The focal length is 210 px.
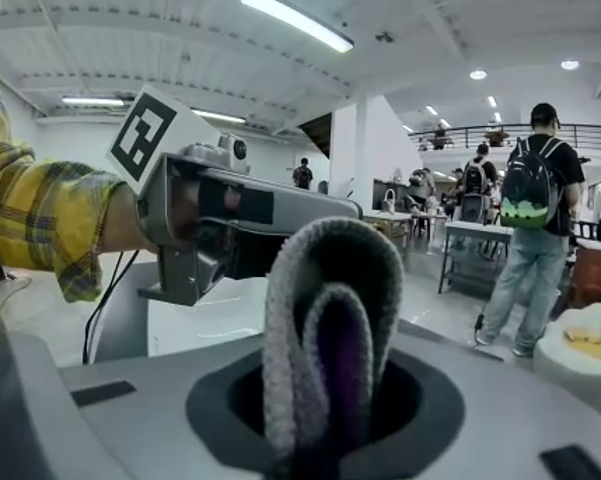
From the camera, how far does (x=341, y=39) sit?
5.116ft

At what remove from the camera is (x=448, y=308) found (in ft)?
5.564

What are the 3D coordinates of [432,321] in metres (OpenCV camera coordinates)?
(1.097, 0.719, 1.547)

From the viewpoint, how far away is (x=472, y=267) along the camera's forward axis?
1928 mm

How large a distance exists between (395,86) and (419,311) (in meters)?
2.994

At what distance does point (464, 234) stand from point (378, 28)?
2.470 metres

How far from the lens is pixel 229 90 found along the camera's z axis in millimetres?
3426

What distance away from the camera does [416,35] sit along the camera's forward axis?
1532 mm

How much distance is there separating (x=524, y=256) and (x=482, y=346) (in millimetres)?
721

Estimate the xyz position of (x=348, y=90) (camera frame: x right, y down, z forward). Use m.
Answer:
(0.757, -2.573, 3.052)

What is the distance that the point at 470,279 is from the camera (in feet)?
6.243

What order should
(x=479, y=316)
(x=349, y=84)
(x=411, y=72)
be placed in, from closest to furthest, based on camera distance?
(x=479, y=316), (x=411, y=72), (x=349, y=84)

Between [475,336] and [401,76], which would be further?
[401,76]

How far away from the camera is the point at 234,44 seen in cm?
198.9

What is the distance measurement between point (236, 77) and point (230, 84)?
1.029 ft

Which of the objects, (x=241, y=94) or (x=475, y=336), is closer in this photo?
(x=475, y=336)

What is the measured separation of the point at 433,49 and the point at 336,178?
8.816 ft

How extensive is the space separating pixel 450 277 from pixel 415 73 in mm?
2724

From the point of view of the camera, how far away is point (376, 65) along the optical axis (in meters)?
2.301

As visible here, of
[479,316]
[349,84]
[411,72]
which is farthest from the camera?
[349,84]

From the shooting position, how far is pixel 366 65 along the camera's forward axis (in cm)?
234.6

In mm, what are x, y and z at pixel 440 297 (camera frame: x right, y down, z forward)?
(1458, 639, 1921)

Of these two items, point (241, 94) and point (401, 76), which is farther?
point (241, 94)
